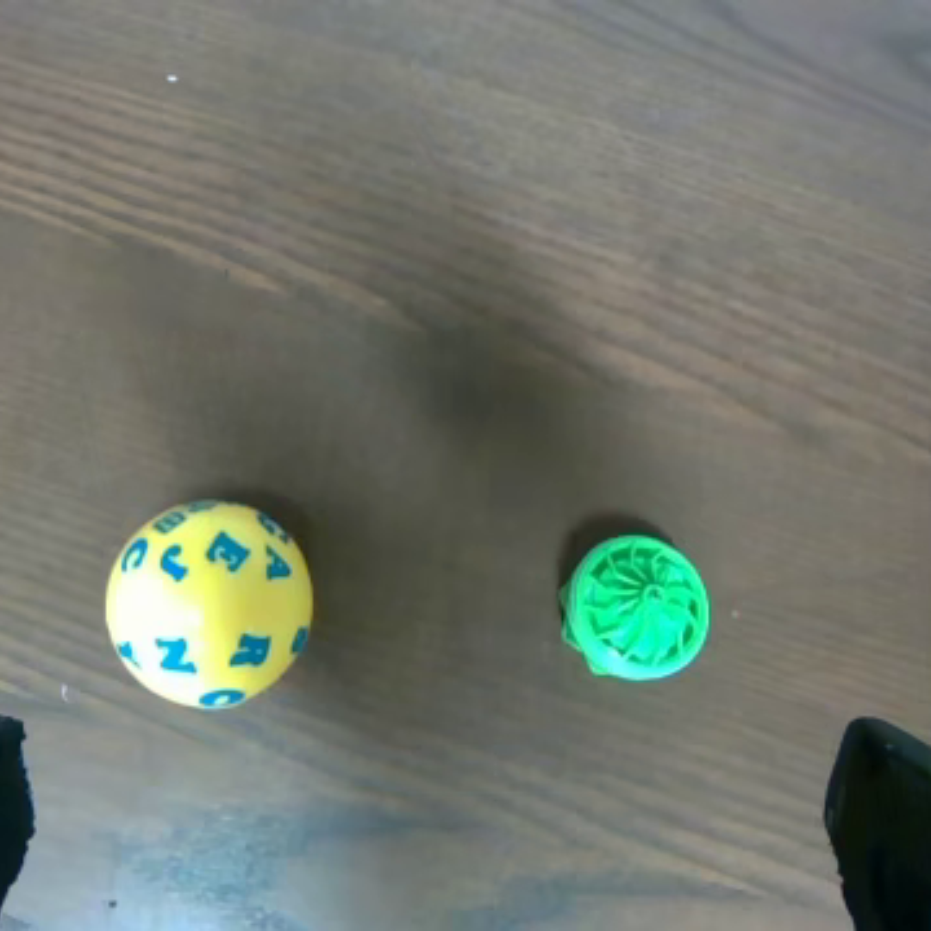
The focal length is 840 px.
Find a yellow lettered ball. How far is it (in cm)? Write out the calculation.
Location: (208, 585)
Edge pixels: (209, 502), (209, 707)
Apparent size = 707 - 502 = 205 px
Actual size ≈ 6.3 cm
Depth = focal length · actual size / apparent size = 840 · 6.3 / 205 = 25.8 cm
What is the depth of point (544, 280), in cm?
37.3
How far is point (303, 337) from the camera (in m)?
0.350
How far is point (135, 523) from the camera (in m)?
0.317
